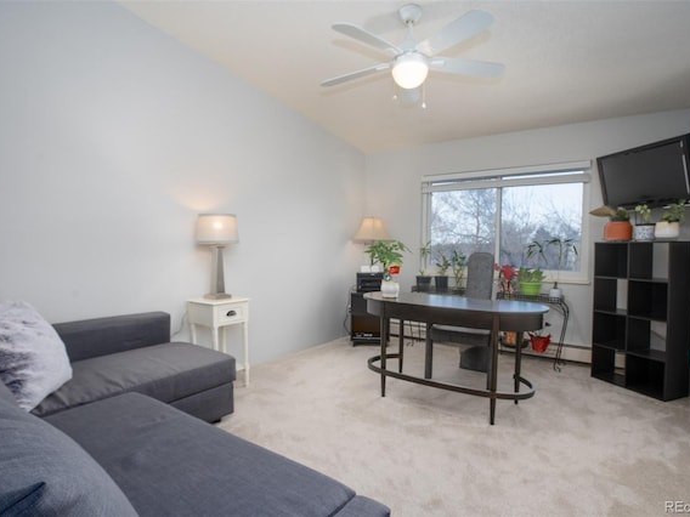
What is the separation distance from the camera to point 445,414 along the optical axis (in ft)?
8.46

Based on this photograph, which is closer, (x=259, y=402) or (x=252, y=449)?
(x=252, y=449)

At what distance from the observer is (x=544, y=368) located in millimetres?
3624

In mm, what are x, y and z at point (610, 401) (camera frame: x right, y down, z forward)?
(2001, 1076, 2802)

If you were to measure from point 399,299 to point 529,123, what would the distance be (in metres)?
2.48

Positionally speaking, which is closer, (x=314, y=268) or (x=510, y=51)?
(x=510, y=51)

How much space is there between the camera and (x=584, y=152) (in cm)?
380

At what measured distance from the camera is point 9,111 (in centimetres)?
223

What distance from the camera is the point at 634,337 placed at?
3.16 meters

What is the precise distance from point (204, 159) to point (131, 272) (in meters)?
1.10

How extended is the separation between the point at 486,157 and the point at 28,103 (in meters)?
4.10

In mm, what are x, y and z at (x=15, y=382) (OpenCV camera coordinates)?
(-1426, 539, 1678)

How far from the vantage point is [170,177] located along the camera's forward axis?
302 cm

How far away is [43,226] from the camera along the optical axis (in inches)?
93.6

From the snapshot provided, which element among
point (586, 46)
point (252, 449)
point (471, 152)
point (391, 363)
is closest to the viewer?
point (252, 449)

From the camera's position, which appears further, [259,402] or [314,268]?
[314,268]

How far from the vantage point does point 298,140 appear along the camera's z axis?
412 cm

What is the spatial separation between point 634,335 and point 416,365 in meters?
1.89

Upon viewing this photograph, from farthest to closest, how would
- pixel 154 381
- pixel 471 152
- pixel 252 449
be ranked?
pixel 471 152 → pixel 154 381 → pixel 252 449

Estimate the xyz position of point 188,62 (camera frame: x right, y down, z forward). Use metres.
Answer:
(-1.27, -1.60, 3.12)

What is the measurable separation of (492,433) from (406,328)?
8.44ft

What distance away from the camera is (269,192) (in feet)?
12.5

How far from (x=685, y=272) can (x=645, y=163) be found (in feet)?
3.07
